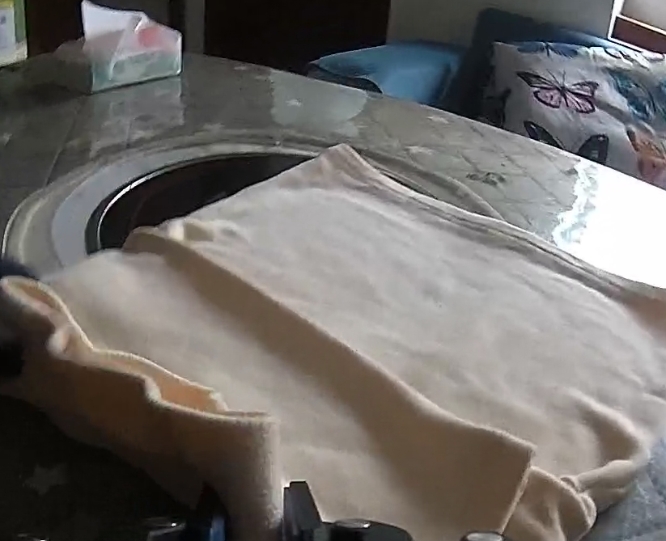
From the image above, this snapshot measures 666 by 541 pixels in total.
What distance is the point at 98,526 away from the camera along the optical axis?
0.568 feet

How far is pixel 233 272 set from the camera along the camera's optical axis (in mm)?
274

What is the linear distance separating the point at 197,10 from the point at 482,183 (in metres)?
2.385

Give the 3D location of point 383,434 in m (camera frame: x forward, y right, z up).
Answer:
(0.209, 0.019, -0.058)

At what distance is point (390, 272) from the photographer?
33.3 centimetres

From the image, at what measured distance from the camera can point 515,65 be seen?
61.83 inches

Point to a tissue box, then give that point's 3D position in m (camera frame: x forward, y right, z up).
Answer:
(126,58), at (0.602, -0.216, 0.237)

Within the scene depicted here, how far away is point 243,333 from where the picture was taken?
0.821 ft

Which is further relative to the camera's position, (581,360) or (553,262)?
(553,262)

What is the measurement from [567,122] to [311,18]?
136.8 centimetres

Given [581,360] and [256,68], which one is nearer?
[581,360]

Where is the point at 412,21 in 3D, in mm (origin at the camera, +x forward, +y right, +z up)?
(2038, 303, 904)

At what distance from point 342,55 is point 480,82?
1.553 feet

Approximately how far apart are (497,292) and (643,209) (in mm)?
264

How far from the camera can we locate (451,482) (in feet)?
0.616

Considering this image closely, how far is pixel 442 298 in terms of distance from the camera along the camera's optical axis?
31.4 cm

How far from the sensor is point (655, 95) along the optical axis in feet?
4.723

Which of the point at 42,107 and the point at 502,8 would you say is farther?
the point at 502,8
